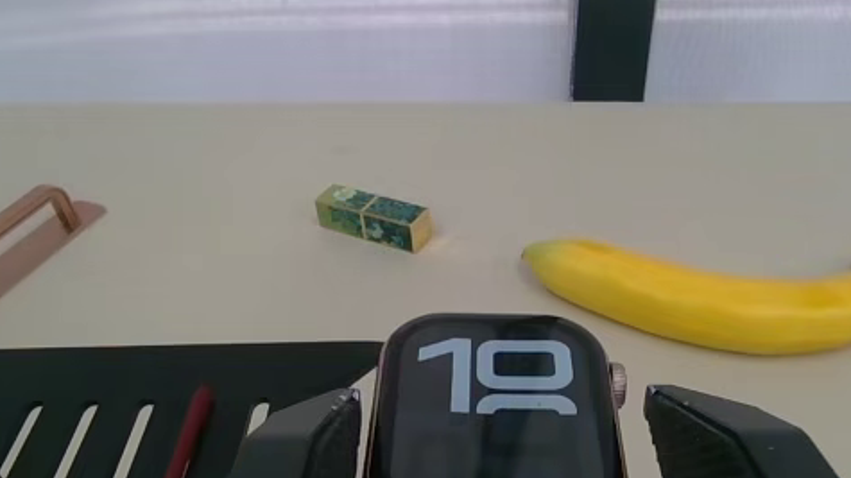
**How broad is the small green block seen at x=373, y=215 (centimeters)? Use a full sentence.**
The real-world width of the small green block seen at x=373, y=215 is close to 2.8 cm.

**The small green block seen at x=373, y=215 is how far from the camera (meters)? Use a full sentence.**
From the lens, the small green block seen at x=373, y=215 is about 0.423 m away.

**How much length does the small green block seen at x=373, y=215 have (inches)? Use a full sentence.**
The object referred to as the small green block seen at x=373, y=215 is roughly 3.0 in long.

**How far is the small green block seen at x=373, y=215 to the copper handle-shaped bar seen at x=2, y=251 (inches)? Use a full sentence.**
The small green block seen at x=373, y=215 and the copper handle-shaped bar seen at x=2, y=251 sit about 9.5 in from each other.

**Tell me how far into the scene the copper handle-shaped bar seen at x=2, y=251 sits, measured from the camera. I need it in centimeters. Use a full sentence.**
The distance between the lens and the copper handle-shaped bar seen at x=2, y=251 is 44.4 cm.

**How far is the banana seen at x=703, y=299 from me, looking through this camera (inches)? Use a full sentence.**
Relative to the camera, the banana seen at x=703, y=299 sits at a depth of 13.2 in.

